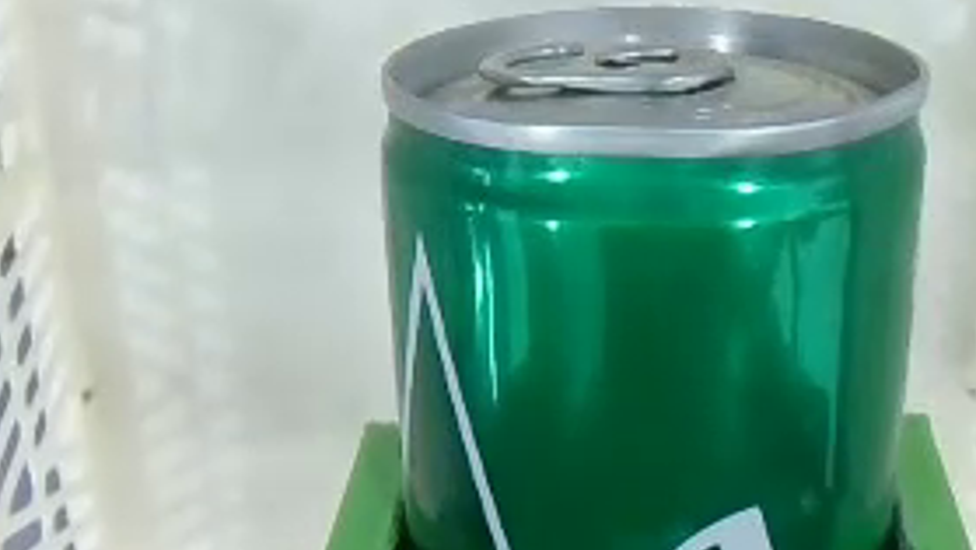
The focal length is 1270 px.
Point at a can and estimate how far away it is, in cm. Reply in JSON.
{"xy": [652, 211], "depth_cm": 10.1}
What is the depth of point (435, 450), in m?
0.114
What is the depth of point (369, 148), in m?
0.301
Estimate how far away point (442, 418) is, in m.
0.112
